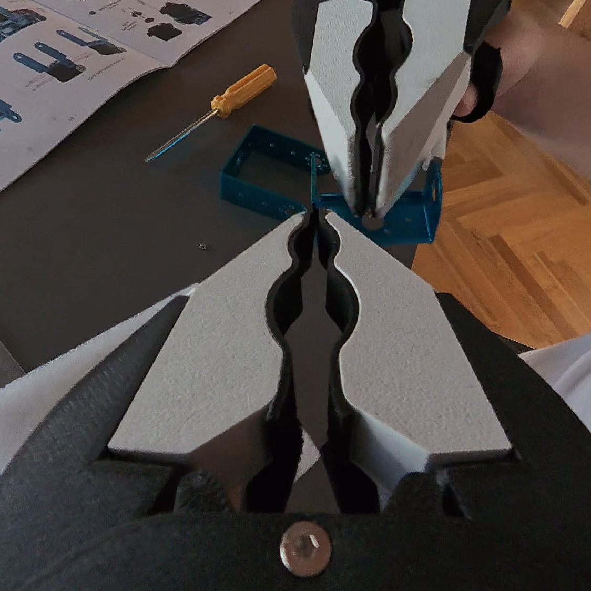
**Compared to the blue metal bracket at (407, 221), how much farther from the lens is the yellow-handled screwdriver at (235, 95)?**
175 millimetres

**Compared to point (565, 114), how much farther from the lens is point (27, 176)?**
38 millimetres

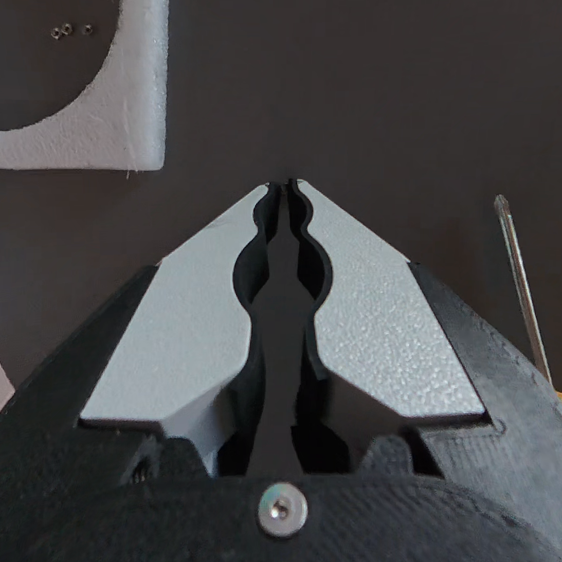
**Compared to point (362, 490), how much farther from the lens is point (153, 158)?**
89 millimetres

